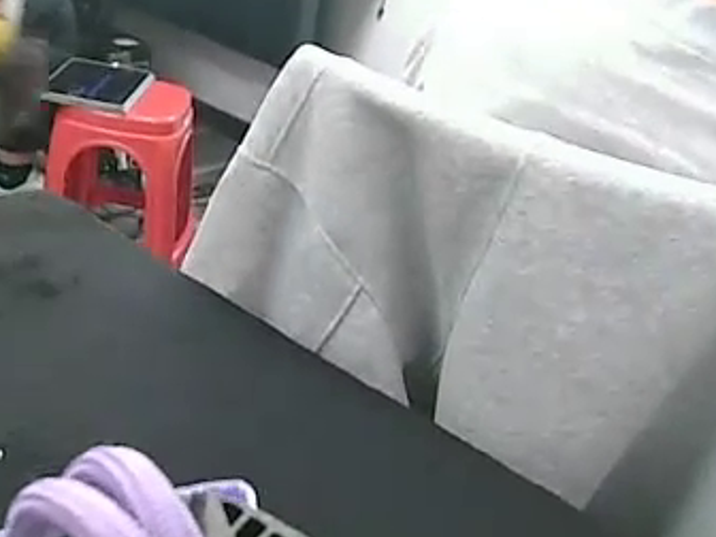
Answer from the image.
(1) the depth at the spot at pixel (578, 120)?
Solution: 76.0 cm.
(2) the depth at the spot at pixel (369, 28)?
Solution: 253.6 cm.
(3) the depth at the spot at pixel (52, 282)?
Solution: 74.5 cm.
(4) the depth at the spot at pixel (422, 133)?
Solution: 75.9 cm.
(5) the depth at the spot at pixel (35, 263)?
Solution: 76.6 cm.
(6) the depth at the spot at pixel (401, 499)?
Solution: 60.7 cm.
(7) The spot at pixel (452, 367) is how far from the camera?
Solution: 83.3 cm.
